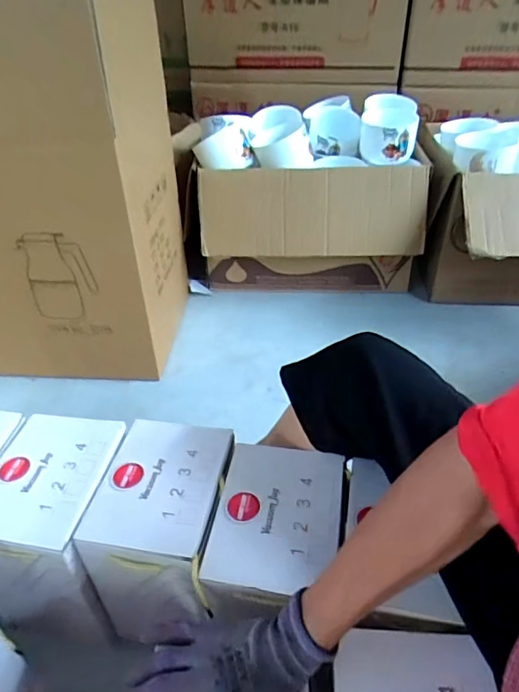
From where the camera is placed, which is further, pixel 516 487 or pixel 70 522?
pixel 70 522

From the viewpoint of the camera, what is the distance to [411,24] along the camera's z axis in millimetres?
1493

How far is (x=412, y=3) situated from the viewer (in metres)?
1.50

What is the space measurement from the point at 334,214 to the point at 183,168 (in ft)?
1.29

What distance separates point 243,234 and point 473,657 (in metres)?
1.04

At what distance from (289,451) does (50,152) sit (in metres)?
0.83

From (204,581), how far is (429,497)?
275 mm

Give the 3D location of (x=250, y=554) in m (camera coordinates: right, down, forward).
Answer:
(-0.010, 0.229, 0.550)

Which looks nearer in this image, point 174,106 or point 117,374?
point 117,374

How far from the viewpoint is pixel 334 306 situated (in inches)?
55.97

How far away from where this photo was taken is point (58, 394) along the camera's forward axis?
1162 millimetres

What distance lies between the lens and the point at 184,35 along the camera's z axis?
1.75 metres

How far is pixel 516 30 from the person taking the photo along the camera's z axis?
138.5cm

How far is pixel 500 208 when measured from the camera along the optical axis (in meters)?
1.13

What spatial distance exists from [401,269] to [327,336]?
0.956 feet

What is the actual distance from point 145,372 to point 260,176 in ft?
1.84

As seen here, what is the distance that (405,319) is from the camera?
54.08 inches

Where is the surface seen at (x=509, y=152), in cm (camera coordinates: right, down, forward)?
(59.5, -46.2, 118.7)

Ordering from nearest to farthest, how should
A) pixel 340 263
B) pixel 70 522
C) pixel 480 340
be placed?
pixel 70 522, pixel 480 340, pixel 340 263

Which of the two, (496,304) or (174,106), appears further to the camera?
(174,106)

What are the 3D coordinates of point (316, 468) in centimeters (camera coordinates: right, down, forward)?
(7.3, 15.7, 63.6)

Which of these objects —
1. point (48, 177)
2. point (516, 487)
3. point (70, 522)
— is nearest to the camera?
point (516, 487)

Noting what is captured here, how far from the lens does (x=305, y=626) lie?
42.9 cm
